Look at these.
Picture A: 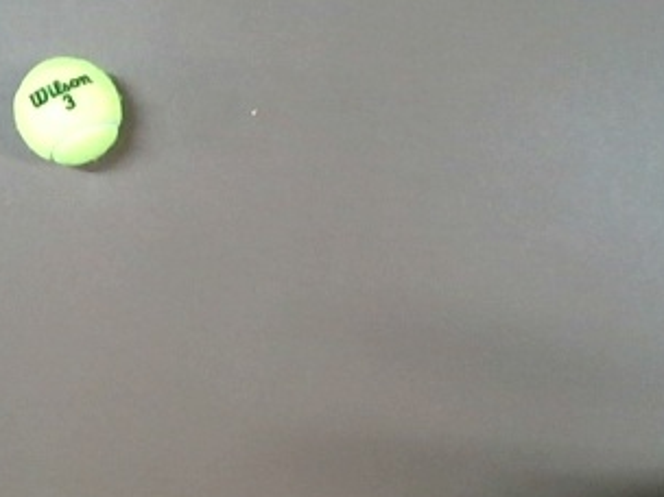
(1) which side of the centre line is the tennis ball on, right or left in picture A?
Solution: left
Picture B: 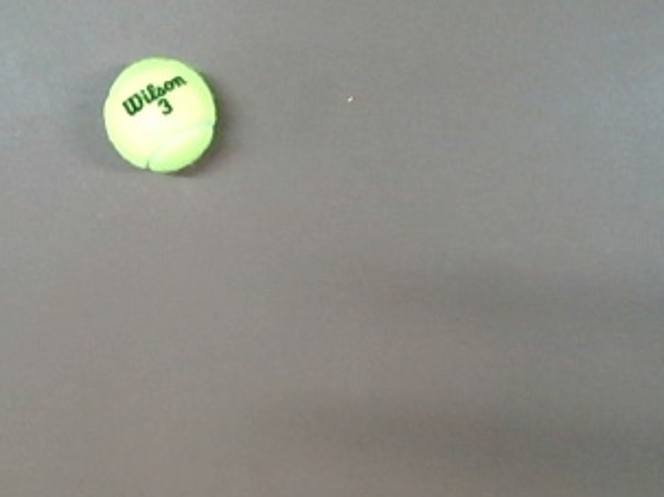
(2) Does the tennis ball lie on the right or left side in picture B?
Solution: left
